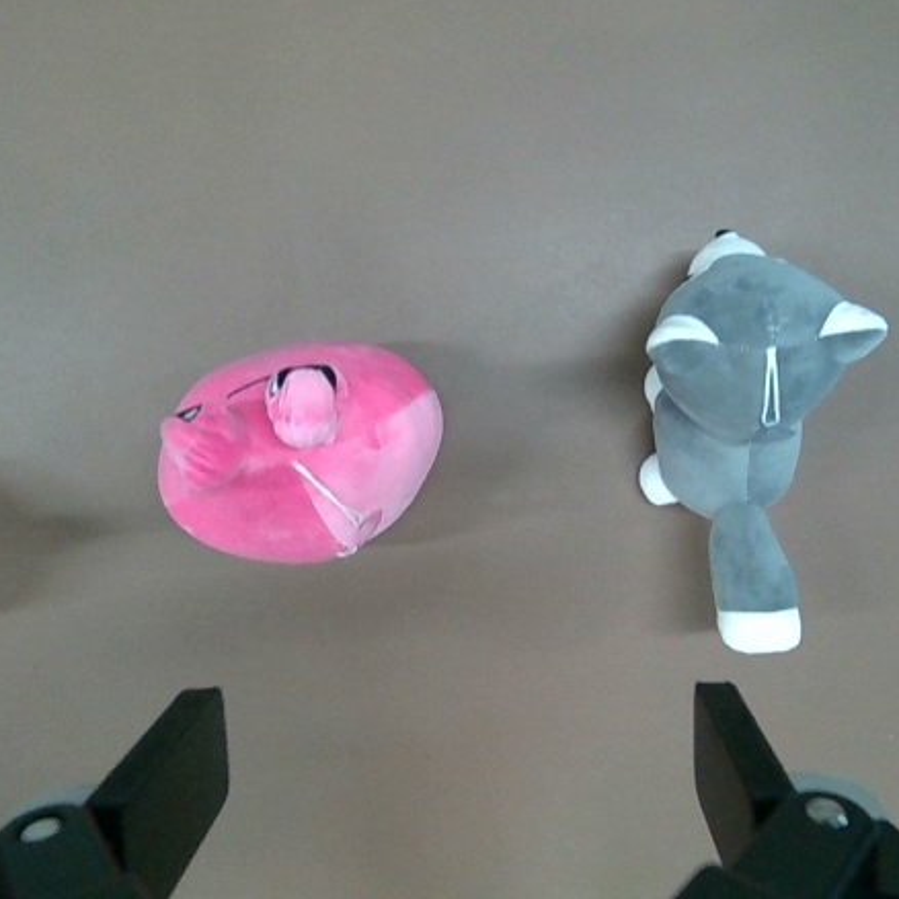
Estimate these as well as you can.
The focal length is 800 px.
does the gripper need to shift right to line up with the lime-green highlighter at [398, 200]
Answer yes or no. can't see any lime-green highlighter
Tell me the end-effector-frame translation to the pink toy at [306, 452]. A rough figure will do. 0.11 m left / 0.00 m up / 0.30 m forward
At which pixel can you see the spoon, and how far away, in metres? not found
